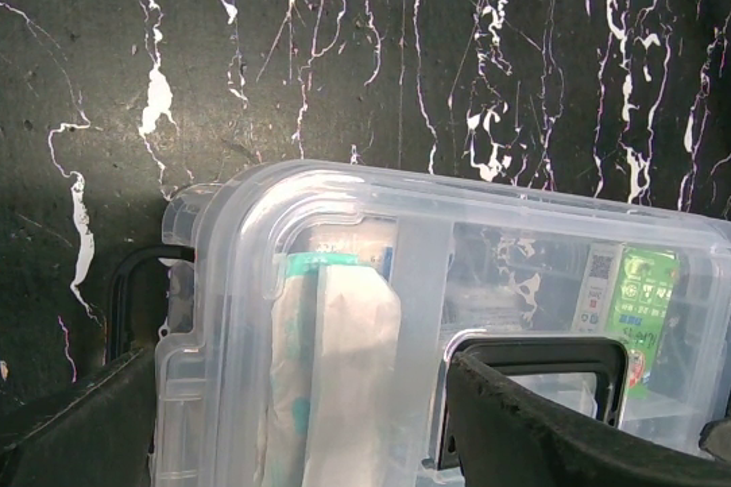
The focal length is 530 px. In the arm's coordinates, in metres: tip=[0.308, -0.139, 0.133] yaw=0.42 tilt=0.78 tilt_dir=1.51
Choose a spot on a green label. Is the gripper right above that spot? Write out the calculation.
Green label: pixel (648, 271)
Where the gripper would land: (299, 361)
Gap right in the image ~ 0.128 m
Gap up in the image ~ 0.019 m
Image right, in the arm's axes = (cos(yaw), sin(yaw)) = (cos(0.42), sin(0.42)) = (0.913, 0.408)
Image up, in the arm's axes = (-sin(yaw), cos(yaw)) = (-0.408, 0.913)
Move = gap right * image right + gap up * image up = 0.128 * (0.913, 0.408) + 0.019 * (-0.408, 0.913) = (0.109, 0.070) m
Target = tip + move = (0.308, -0.139) + (0.109, 0.070) = (0.417, -0.069) m
Distance to move = sqrt(0.109**2 + 0.070**2) = 0.130 m
Lined up (within 0.02 m)? 0.130 >= 0.02, so no
